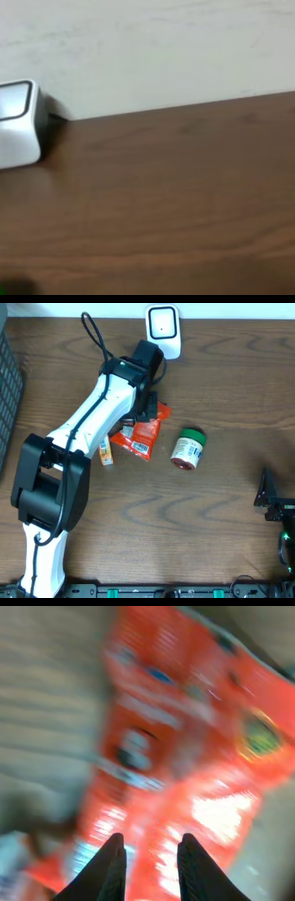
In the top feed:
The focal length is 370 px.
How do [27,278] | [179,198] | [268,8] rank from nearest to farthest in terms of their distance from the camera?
[27,278], [179,198], [268,8]

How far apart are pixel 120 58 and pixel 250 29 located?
0.659ft

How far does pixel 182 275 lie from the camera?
0.304m

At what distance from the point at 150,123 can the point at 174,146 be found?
0.088 m

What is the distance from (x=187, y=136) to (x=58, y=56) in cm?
23.8

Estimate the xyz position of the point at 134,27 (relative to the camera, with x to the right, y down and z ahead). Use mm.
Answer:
(-17, -177, 555)

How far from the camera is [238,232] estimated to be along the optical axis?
1.096ft

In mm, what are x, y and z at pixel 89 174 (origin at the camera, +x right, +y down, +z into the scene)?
(-72, 35, 471)

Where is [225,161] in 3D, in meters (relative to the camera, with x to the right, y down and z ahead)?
(0.096, 0.017, 0.443)

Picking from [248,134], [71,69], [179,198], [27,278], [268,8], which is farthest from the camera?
[71,69]

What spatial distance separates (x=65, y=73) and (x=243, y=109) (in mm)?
283

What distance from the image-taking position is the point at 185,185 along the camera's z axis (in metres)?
0.416

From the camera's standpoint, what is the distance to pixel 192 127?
0.534m

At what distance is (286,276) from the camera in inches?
11.11

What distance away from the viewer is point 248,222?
342 millimetres

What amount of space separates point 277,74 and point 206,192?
0.282 meters

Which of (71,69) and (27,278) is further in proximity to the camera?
(71,69)

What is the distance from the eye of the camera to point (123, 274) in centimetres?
31.7

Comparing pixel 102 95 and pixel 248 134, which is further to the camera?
pixel 102 95

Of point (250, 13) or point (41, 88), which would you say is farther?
point (41, 88)

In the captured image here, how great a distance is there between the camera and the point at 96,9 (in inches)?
21.49

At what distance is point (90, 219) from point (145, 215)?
2.32 inches

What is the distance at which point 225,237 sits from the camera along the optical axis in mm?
331
